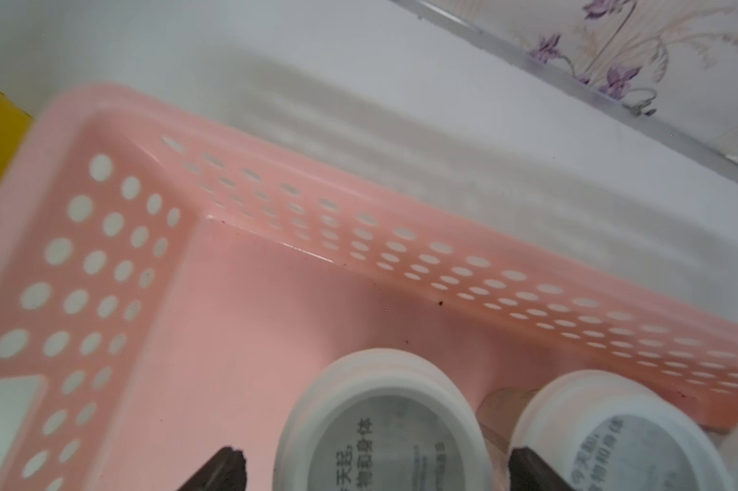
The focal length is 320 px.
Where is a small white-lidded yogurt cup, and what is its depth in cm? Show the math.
Pixel: (381, 468)
Edges: (275, 460), (488, 460)
Size in the image = 488 - 275 = 213 px
Real size ≈ 6.4 cm
Distance from the camera = focal length · real size / size in the image = 320 · 6.4 / 213 = 9.6 cm
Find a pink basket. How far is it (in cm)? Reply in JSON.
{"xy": [179, 265], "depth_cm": 17.4}
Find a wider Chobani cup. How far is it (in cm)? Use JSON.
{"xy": [625, 448], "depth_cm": 10.8}
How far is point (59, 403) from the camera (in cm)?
12.8
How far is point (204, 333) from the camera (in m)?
0.170
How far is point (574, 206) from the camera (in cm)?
21.4
